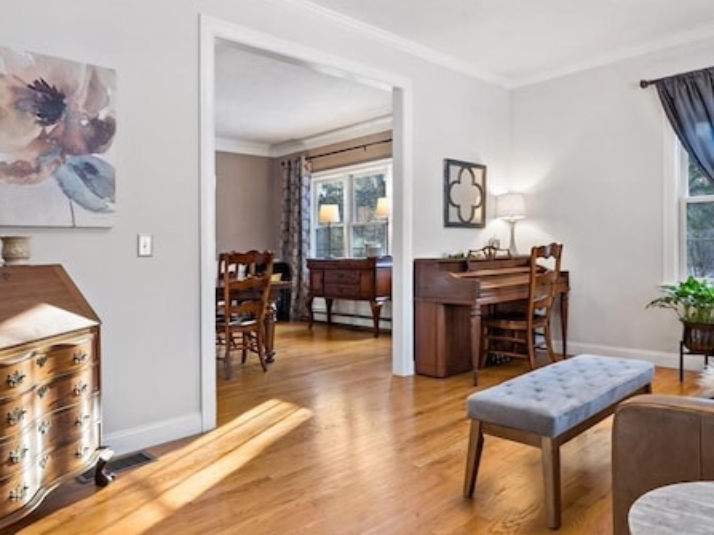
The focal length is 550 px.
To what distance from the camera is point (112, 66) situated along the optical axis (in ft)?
9.23

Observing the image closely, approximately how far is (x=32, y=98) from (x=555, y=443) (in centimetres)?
266

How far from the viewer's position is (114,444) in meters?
2.84

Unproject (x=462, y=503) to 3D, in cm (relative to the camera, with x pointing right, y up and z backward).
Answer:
(42, -94, -218)

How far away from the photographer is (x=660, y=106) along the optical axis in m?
4.25

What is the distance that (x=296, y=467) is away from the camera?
2620 millimetres

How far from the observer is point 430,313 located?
431cm

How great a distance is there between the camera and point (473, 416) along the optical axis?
2215mm

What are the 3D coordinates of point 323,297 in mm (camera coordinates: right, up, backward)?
(-408, -378, -6955)

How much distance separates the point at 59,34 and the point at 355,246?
5094 millimetres

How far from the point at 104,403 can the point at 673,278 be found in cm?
407

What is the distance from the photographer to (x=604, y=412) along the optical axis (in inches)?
91.8

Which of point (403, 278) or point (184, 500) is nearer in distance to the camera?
point (184, 500)

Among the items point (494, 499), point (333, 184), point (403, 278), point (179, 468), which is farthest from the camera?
point (333, 184)

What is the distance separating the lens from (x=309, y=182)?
7822 mm

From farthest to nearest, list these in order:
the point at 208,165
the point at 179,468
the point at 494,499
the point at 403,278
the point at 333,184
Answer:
the point at 333,184 > the point at 403,278 > the point at 208,165 > the point at 179,468 > the point at 494,499

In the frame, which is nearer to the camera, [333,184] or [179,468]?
[179,468]

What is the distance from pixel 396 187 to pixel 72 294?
2590 millimetres

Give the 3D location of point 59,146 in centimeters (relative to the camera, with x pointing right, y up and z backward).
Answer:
(-138, 57, -265)

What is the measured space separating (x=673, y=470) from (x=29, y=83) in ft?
9.50

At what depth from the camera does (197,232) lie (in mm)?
3125

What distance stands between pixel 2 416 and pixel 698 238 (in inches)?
179
